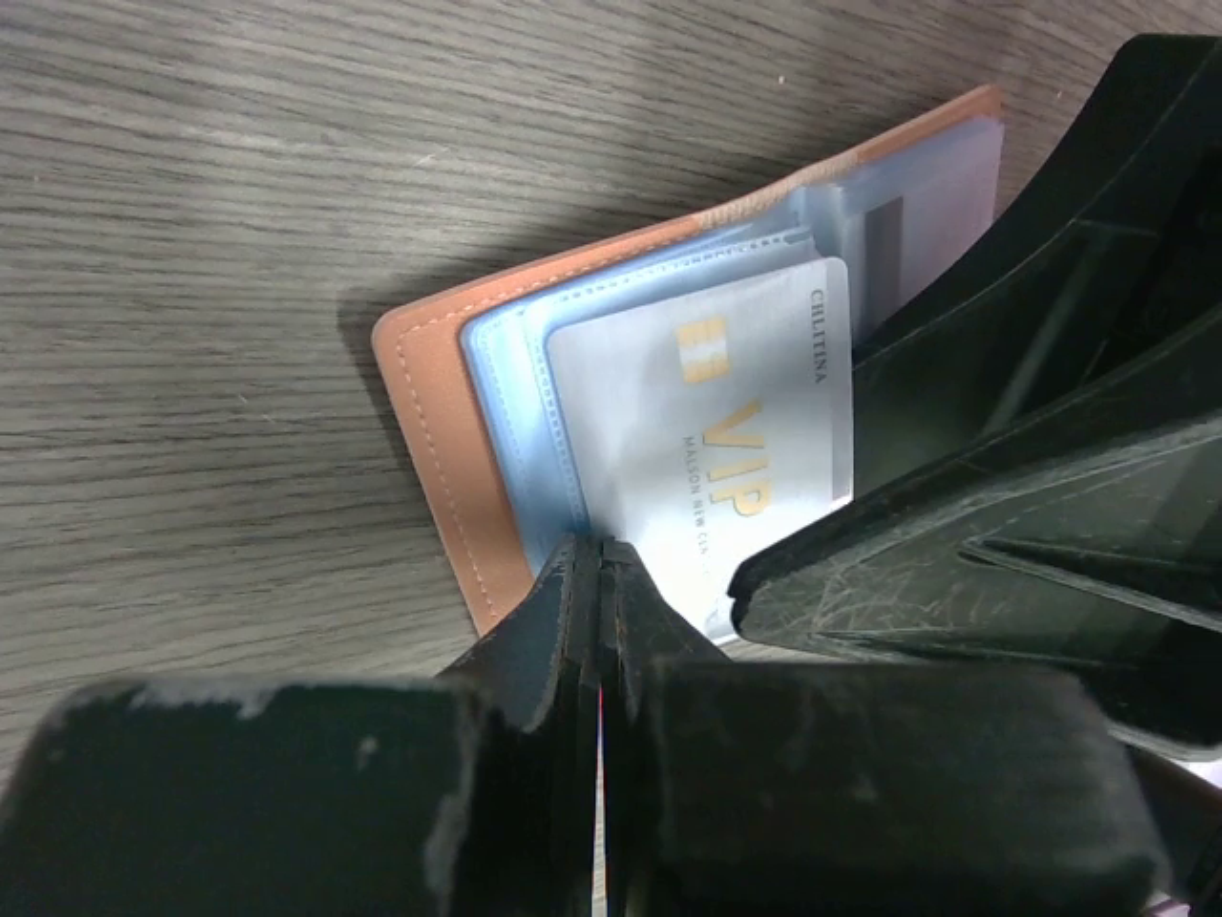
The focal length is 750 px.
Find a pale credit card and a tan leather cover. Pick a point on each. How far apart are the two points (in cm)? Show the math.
Pale credit card: at (707, 402), depth ≈ 13.9 cm
Tan leather cover: at (417, 348), depth ≈ 12.0 cm
Offset in the image plane ≈ 4.9 cm
Depth offset = 13.9 - 12.0 = 1.9 cm
Distance = √(offset in the image plane² + depth offset²) = √(4.9² + 1.9²) = 5.3 cm
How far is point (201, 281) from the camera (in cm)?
10.4
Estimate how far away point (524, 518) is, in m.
0.140
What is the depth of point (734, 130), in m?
0.147
